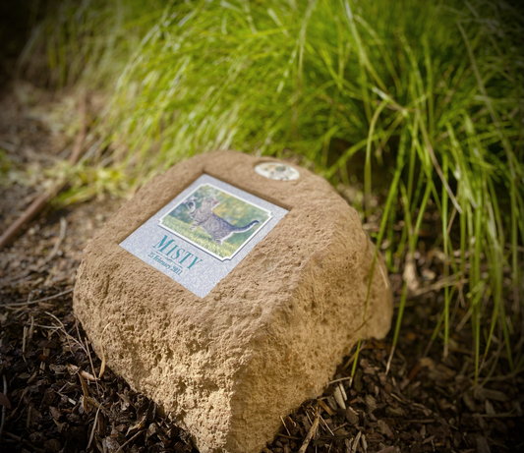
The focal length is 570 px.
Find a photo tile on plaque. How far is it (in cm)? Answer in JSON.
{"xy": [203, 233], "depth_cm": 57.4}
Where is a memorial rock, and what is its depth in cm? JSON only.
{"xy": [230, 293], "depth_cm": 52.0}
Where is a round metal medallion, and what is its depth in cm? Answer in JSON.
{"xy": [277, 171], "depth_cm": 65.4}
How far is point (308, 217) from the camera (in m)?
0.579
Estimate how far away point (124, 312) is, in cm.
53.9
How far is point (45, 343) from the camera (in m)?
0.594
